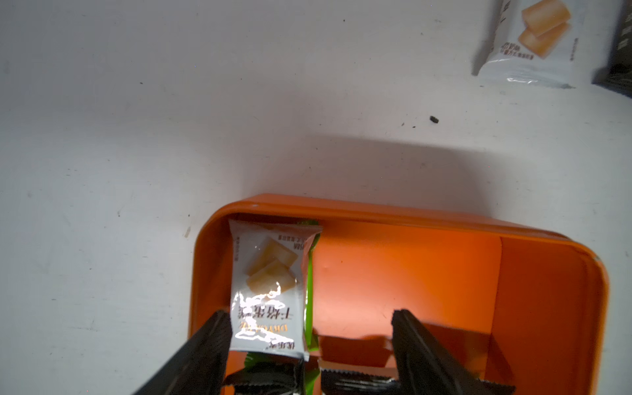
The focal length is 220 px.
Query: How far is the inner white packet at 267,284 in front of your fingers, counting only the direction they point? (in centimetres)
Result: 2.7 centimetres.
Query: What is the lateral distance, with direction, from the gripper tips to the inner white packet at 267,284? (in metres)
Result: 0.026 metres left, roughly.
